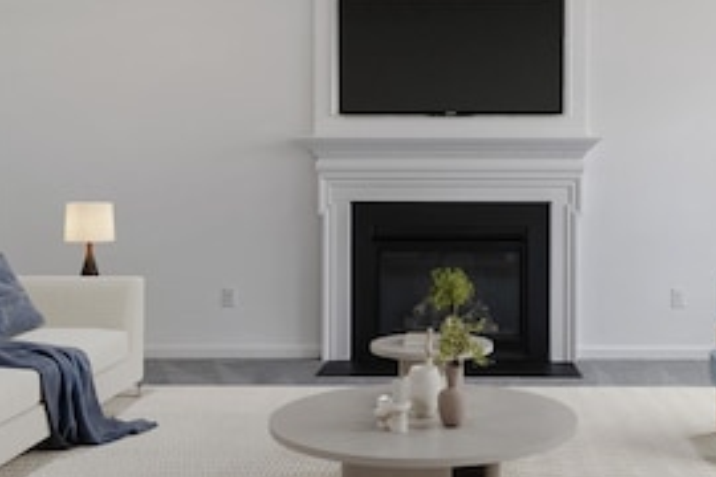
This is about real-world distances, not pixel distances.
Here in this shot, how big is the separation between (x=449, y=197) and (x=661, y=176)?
140 cm

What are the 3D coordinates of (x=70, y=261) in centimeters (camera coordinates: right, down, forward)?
(-188, 13, 610)

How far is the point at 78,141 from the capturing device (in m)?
6.01

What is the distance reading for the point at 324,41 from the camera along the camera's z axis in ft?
18.7

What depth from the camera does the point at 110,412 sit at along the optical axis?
469 centimetres

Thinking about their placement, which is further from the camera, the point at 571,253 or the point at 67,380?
the point at 571,253

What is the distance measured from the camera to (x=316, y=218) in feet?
19.2

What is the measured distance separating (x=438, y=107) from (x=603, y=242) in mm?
1393

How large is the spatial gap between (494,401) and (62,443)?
1.93 m

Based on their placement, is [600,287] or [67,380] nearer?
[67,380]

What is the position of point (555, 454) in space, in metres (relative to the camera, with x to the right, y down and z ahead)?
(0.86, 0.93, 3.80)

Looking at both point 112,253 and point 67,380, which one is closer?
point 67,380

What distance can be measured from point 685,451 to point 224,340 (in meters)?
3.19

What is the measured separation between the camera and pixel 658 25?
5497 millimetres

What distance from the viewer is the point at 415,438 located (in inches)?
118

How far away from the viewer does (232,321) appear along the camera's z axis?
5.97 m

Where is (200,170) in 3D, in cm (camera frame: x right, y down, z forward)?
(-101, -46, 591)

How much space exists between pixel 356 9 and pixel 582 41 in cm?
148

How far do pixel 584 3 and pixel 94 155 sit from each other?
3369 millimetres

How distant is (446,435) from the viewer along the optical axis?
3.03m

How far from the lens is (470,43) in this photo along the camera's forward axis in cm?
557
